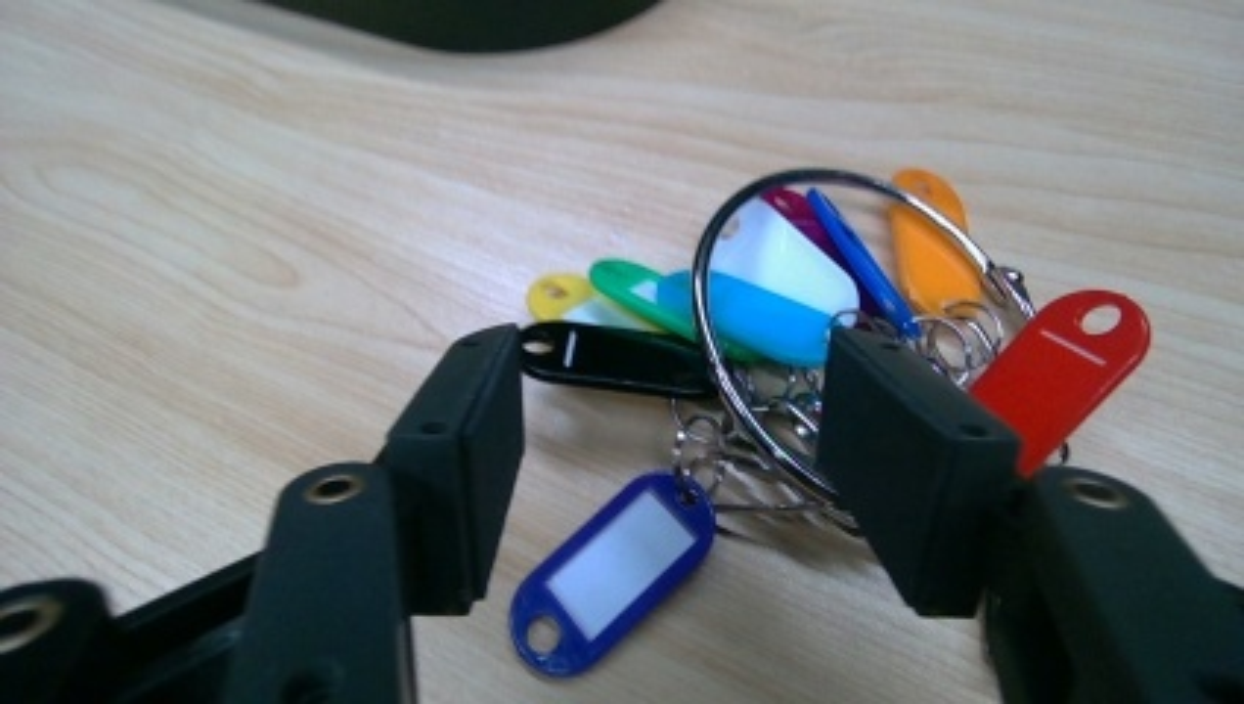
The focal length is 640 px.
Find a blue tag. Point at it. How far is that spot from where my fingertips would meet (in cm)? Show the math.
Where the fingertips would meet: at (671, 388), depth: about 11.2 cm
Blue tag: at (614, 567), depth: about 12.6 cm
Forward = object depth - fingertip depth = 12.6 - 11.2 = 1.4 cm
Right of the fingertips: about -1.0 cm
Down from the fingertips: about 3.6 cm
Total distance = sqrt(forward^2 + right^2 + down^2) = sqrt(1.4^2 + (-1.0)^2 + 3.6^2) = 4.0 cm
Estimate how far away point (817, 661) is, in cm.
12.2
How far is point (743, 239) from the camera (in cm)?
15.9
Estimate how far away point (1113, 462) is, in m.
0.138
